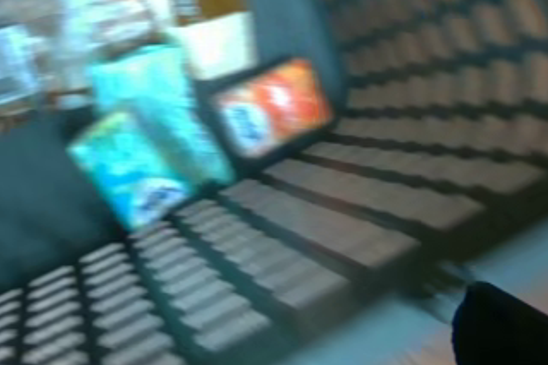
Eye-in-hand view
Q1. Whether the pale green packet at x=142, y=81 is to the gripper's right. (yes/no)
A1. No

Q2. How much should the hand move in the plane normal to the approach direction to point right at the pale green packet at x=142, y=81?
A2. 43 mm to the left, then 83 mm down

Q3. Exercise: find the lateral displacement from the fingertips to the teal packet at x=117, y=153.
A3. 57 mm to the left

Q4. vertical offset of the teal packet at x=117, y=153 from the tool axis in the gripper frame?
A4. 117 mm down

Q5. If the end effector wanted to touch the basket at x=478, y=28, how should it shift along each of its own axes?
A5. 156 mm to the right, then 25 mm down, then 231 mm forward

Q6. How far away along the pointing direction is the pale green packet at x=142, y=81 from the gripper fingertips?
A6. 291 mm

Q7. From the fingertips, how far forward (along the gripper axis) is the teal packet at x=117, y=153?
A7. 248 mm

